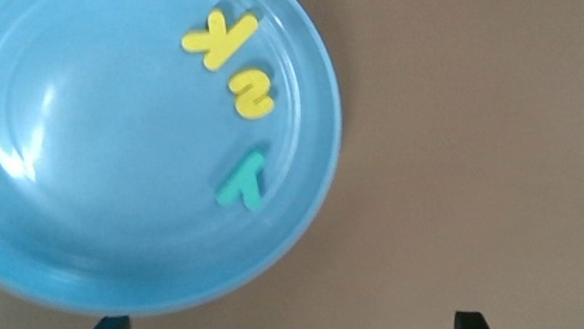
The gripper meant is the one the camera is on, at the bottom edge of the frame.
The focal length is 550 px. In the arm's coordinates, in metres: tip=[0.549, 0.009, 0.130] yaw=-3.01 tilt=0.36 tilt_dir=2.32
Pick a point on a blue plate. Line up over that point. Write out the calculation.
Blue plate: pixel (103, 172)
Where the gripper would land: (254, 145)
Error right in the image ≈ -0.077 m
Error up in the image ≈ -0.006 m
Image right, in the arm's axes = (cos(yaw), sin(yaw)) = (cos(-3.01), sin(-3.01)) = (-0.991, -0.131)
Image up, in the arm's axes = (-sin(yaw), cos(yaw)) = (0.131, -0.991)
Move = error right · image right + error up · image up = -0.077 · (-0.991, -0.131) + (-0.006) · (0.131, -0.991) = (0.076, 0.016) m
New position = tip + move = (0.549, 0.009) + (0.076, 0.016) = (0.625, 0.025) m
Length of the move = √(0.076² + 0.016²) = 0.078 m
Lined up before the move (within 0.02 m)? 0.078 ≥ 0.02, so no
